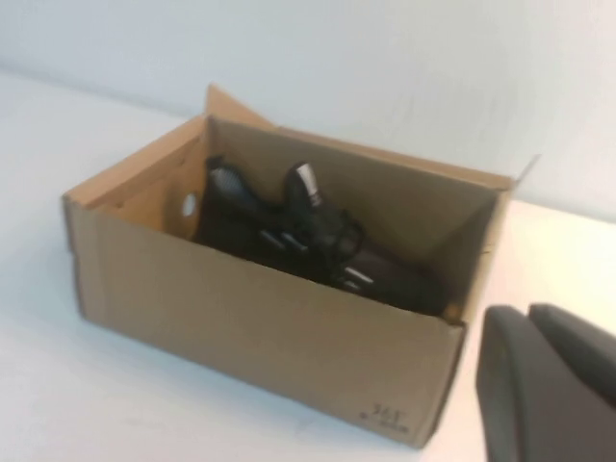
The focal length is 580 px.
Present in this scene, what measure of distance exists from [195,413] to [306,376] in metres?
0.089

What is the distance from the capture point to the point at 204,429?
1.395 ft

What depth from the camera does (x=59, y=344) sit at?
497mm

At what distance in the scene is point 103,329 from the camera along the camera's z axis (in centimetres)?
51.1

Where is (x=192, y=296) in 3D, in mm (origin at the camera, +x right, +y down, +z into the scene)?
(-81, 44, 433)

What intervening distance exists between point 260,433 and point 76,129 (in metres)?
0.607

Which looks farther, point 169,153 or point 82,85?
point 82,85

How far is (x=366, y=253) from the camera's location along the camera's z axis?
51.8 centimetres

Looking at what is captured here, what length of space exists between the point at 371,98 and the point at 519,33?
193 millimetres

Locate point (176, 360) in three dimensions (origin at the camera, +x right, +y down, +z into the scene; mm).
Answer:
(-102, 102, 480)

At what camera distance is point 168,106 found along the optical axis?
3.009 ft

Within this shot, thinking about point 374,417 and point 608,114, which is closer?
point 374,417

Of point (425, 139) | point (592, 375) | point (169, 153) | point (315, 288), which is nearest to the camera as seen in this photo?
point (592, 375)

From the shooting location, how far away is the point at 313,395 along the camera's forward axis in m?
0.434

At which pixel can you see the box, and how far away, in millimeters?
[242,322], 425 millimeters

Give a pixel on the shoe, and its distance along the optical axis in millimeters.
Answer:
(303, 236), 514 millimeters

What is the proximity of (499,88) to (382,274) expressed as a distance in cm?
30.8

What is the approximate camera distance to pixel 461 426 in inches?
17.27

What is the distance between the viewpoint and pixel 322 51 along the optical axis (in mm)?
751
